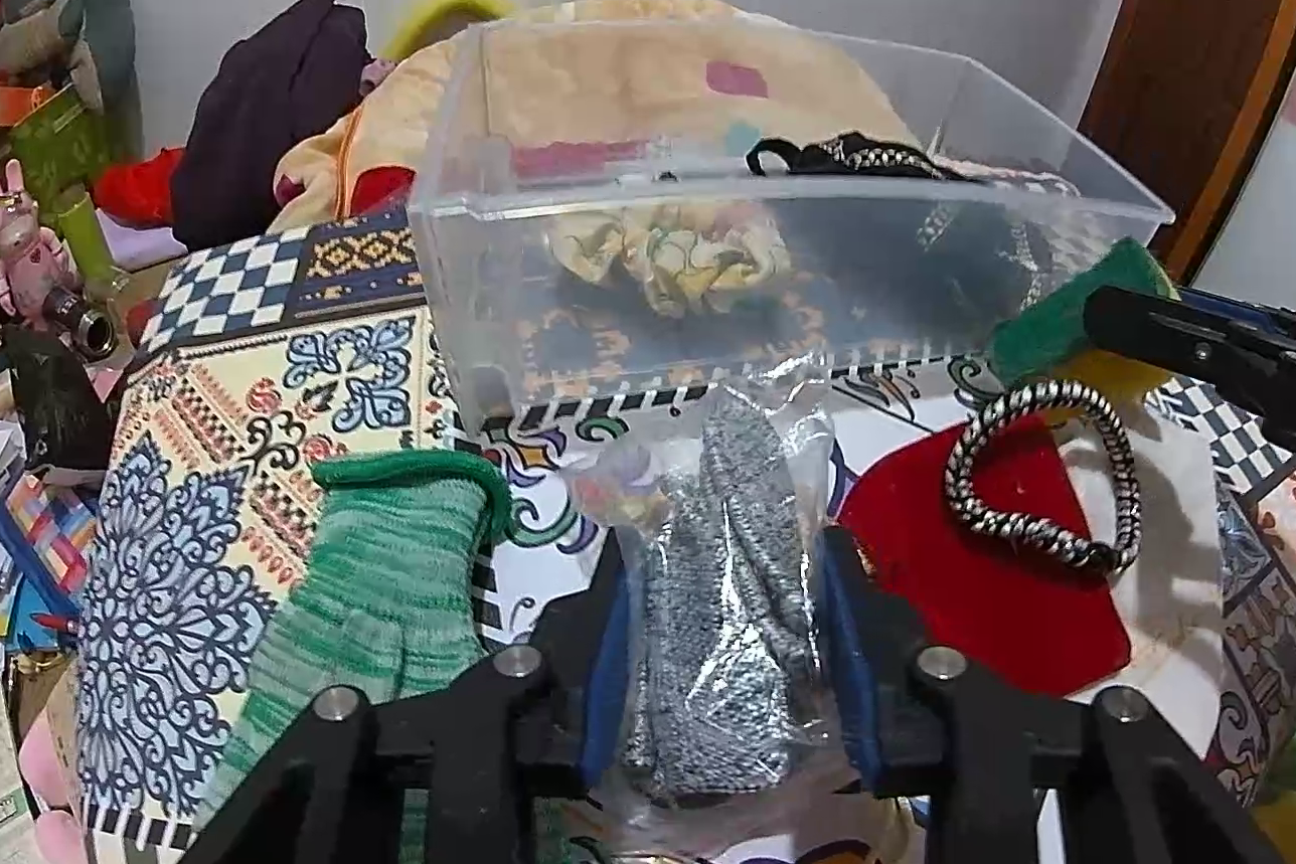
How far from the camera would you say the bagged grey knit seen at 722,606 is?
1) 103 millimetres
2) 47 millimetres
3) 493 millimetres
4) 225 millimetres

1) 103 millimetres

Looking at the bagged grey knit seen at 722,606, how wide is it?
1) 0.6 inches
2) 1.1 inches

2) 1.1 inches

